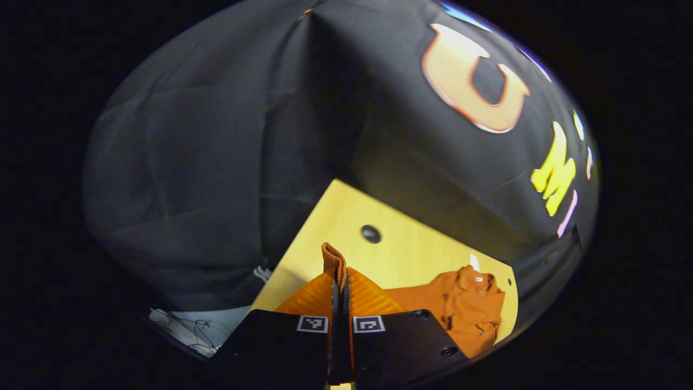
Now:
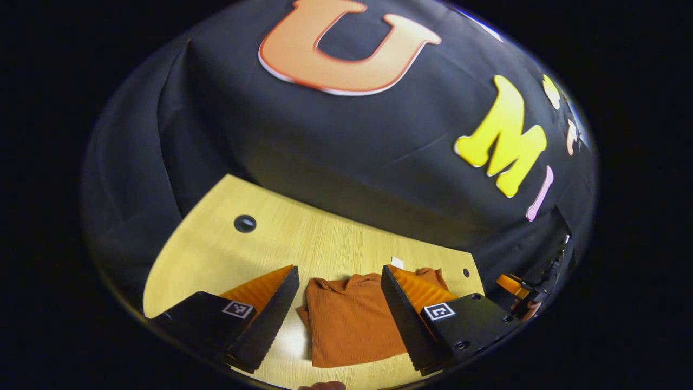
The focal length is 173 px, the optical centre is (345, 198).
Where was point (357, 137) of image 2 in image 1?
[484, 162]
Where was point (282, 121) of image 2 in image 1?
[436, 134]
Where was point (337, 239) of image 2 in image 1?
[440, 252]
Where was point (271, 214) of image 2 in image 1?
[389, 225]
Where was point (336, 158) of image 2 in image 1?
[466, 177]
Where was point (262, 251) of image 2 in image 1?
[388, 262]
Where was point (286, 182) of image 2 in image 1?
[409, 193]
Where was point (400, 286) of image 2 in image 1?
on the gripper
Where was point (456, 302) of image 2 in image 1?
on the gripper
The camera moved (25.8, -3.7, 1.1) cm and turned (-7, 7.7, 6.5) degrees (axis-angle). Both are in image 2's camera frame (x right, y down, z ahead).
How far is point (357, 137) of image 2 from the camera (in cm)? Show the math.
Same point in image 1: (484, 162)
Lens distortion: too large to triangulate
Estimated depth ≈ 32.6 cm
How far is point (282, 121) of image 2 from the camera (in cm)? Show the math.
Same point in image 1: (436, 134)
Lens distortion: too large to triangulate
Estimated depth ≈ 29.9 cm
